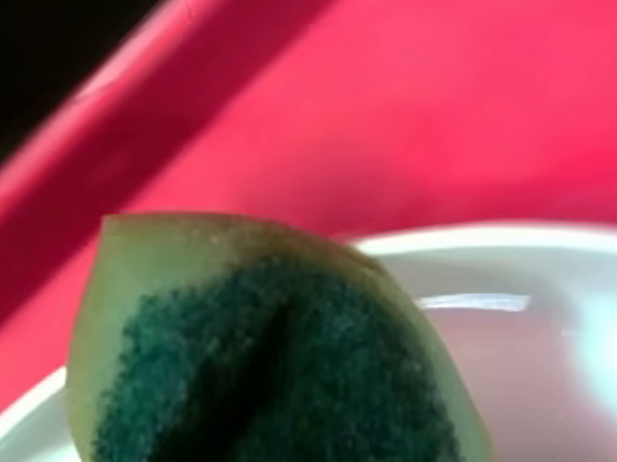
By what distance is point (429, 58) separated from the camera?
10.2 centimetres

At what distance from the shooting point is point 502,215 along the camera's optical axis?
106 millimetres

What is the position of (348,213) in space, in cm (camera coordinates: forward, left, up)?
(10.2, -0.6, 0.3)

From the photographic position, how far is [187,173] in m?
0.097

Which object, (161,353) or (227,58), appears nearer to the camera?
(161,353)

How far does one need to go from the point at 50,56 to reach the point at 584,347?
0.090 m

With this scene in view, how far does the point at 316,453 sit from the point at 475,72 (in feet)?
0.208

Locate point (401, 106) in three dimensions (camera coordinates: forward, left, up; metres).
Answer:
(0.102, -0.013, 0.019)

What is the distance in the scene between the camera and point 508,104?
0.342 ft

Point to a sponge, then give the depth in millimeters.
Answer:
[262, 401], 66 millimeters

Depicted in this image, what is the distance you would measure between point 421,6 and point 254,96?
2.8cm

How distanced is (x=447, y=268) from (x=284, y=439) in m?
0.042

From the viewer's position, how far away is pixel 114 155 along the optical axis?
8.8cm

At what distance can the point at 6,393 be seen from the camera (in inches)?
3.77

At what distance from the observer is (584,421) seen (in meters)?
0.105

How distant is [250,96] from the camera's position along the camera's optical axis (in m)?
0.098

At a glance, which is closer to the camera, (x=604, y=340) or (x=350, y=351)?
(x=350, y=351)
